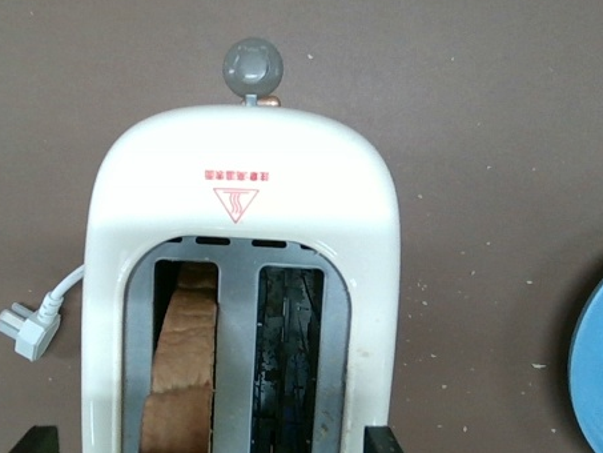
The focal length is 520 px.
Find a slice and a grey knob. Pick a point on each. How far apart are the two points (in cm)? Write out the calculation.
Slice: at (180, 436), depth ≈ 14.0 cm
Grey knob: at (253, 65), depth ≈ 20.3 cm
Difference in the image plane ≈ 12.4 cm
Depth difference = 20.3 − 14.0 = 6.3 cm
Distance = √(difference in the image plane² + depth difference²) = √(12.4² + 6.3²) = 13.9 cm
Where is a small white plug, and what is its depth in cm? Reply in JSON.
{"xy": [29, 327], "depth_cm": 34.8}
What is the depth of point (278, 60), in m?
0.205
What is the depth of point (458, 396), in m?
0.367
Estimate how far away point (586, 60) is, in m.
0.332
